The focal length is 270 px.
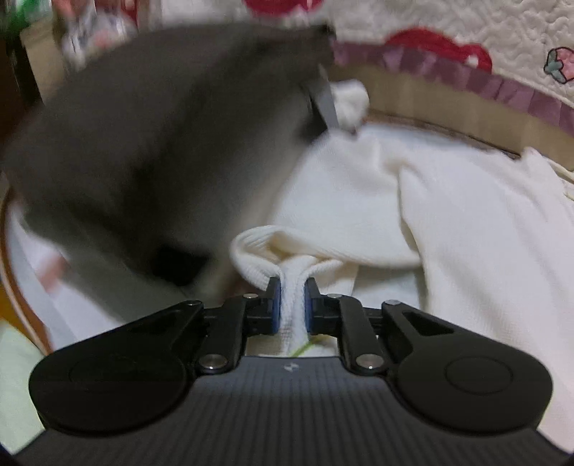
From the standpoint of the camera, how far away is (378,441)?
1.46 inches

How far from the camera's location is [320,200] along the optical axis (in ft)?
0.78

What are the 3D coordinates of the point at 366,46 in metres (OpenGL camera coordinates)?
(0.127, 0.313, -0.342)

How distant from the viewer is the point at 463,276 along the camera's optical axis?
17.6cm

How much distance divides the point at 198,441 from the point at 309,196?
219 millimetres

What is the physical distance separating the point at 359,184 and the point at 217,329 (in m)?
0.21

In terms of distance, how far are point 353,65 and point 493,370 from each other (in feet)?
1.54

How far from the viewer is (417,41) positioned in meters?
0.30

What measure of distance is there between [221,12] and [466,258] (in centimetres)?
57.0

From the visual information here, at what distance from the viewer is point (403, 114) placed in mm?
407

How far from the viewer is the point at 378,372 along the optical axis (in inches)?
2.26

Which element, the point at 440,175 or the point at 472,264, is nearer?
the point at 472,264

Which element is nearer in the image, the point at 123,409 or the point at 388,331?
the point at 123,409

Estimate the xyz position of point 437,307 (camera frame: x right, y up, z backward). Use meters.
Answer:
(0.107, -0.049, -0.169)

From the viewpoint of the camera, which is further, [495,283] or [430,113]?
[430,113]

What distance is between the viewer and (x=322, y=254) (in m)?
0.18

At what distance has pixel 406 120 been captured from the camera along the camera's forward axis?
397mm

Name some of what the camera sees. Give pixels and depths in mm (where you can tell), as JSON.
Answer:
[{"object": "white garment", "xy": [466, 215], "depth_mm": 216}, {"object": "grey garment", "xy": [161, 161]}]
